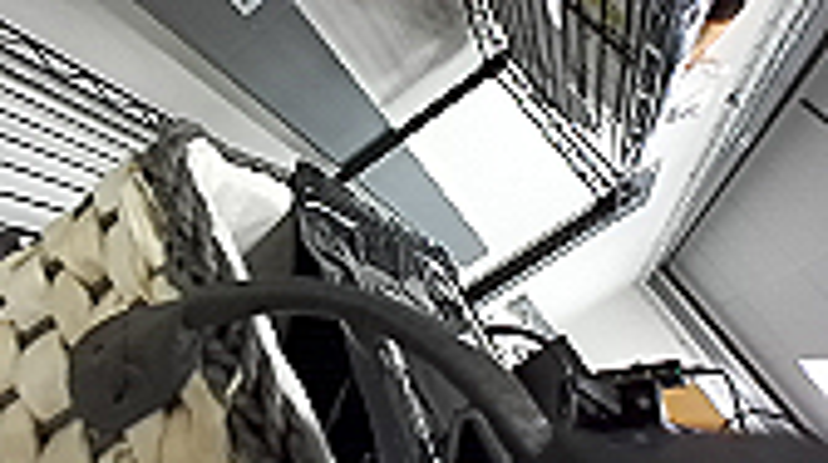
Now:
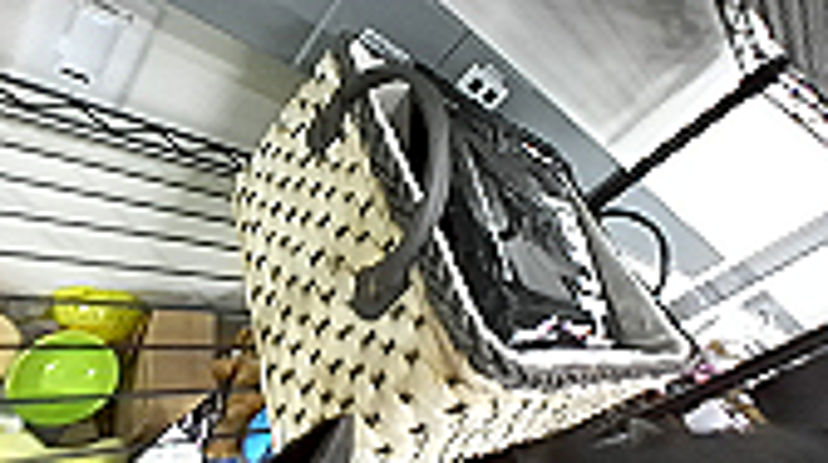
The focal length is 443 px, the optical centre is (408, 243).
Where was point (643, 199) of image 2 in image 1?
[411, 164]
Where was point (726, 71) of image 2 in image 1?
[477, 59]
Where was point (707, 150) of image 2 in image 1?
[466, 133]
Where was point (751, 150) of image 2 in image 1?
[501, 143]
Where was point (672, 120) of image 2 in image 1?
[436, 96]
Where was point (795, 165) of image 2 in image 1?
[535, 167]
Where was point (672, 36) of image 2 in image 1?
[429, 7]
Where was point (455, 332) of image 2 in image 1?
moved
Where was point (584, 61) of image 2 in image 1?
[351, 4]
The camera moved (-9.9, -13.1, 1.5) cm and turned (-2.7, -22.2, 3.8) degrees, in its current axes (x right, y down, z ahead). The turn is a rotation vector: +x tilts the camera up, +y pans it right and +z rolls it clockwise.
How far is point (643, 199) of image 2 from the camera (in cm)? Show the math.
Match in image 1: (411, 164)
Lens distortion: small
Without the rotation = (411, 164) rotated by (2.7, 22.2, -3.8) degrees = (586, 129)
Shift in y = 129 - 199 = -70 px
Pixels from centre = 129 - 243 = -114 px
Depth = (focal length * move down - pixels from centre * move ahead) / shift = (443 * (-13.1) - (-114) * 1.5) / (-70) = (-5803.3 - (-171)) / (-70) = -5632.3 / (-70) = 80.5 cm
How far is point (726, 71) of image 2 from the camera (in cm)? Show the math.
Match in image 1: (477, 59)
Lens distortion: small
Without the rotation = (477, 59) rotated by (2.7, 22.2, -3.8) degrees = (662, -7)
Shift in y = -7 - 71 = -78 px
Pixels from centre = -7 - 243 = -250 px
Depth = (focal length * move down - pixels from centre * move ahead) / shift = (443 * (-13.1) - (-250) * 1.5) / (-78) = (-5803.3 - (-375)) / (-78) = -5428.3 / (-78) = 69.6 cm
